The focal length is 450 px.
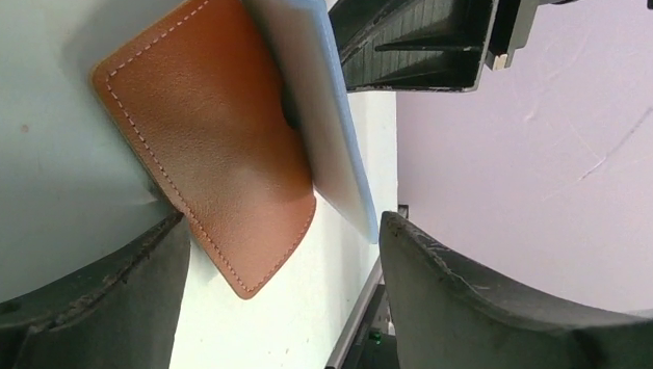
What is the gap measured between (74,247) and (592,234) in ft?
2.201

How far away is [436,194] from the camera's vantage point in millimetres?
679

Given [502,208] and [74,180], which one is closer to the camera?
[74,180]

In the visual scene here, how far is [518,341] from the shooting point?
0.062 m

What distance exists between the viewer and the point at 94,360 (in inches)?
2.90

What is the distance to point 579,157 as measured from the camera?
23.93 inches

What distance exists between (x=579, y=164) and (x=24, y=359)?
0.669m

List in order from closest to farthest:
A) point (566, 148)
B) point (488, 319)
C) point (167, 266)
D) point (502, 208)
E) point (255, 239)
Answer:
point (488, 319) < point (167, 266) < point (255, 239) < point (566, 148) < point (502, 208)

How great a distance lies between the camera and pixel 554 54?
582mm

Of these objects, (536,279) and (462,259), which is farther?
(536,279)

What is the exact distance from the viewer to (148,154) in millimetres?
126

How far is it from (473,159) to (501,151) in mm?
38

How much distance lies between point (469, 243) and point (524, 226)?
0.259 feet

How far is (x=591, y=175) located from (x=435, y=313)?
23.91 inches

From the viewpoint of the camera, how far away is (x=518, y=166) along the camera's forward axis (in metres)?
0.633

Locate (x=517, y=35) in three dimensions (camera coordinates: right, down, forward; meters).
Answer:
(0.092, -0.072, 0.221)

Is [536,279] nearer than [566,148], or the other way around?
[566,148]

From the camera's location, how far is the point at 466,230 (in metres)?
0.680

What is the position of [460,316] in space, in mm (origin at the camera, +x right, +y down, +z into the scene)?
(24, 23, 82)

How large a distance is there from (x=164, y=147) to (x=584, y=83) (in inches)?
23.47

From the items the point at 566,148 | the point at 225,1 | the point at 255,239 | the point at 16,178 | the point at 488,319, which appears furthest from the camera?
the point at 566,148

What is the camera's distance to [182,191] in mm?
138

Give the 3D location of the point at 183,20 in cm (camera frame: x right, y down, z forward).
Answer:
(-4.3, -5.0, 13.0)
